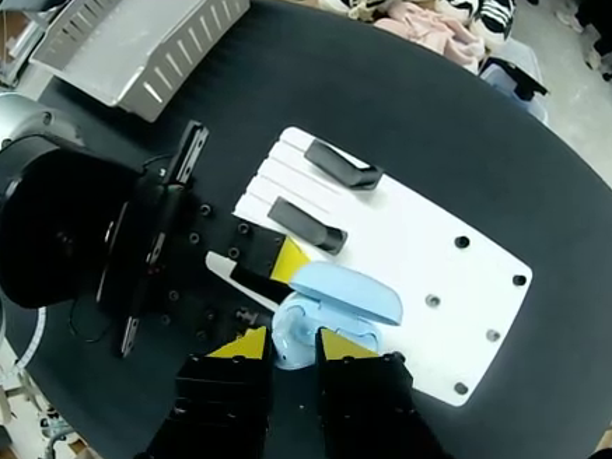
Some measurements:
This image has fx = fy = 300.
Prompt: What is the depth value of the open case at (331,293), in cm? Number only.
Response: 10.7

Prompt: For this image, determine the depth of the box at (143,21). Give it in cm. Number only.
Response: 33.9

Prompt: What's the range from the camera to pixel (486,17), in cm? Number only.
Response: 48.5

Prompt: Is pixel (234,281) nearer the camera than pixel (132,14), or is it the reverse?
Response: pixel (234,281)

